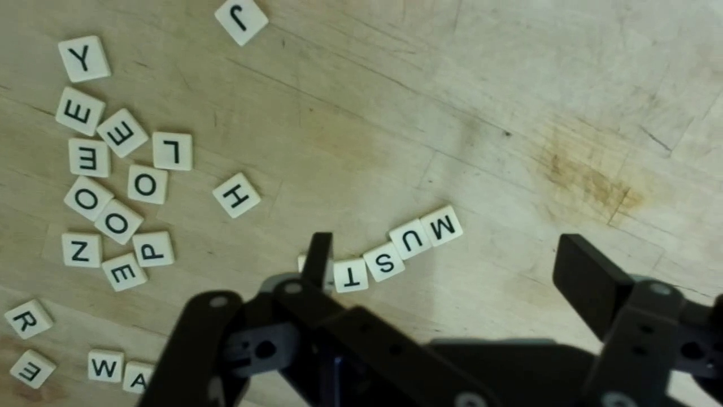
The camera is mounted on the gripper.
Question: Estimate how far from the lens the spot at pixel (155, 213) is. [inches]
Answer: Approximately 8.8 in.

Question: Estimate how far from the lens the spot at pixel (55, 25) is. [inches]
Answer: The spot at pixel (55, 25) sits about 7.8 in away.

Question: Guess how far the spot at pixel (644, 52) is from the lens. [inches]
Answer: The camera is 8.2 in from the spot at pixel (644, 52).

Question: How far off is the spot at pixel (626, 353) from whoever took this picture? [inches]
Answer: Roughly 3.3 in.

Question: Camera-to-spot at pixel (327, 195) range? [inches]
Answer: Approximately 8.8 in.

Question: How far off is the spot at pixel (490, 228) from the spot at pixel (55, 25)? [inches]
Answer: I'd say 9.5 in.

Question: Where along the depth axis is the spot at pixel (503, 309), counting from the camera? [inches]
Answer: Somewhere near 9.7 in.

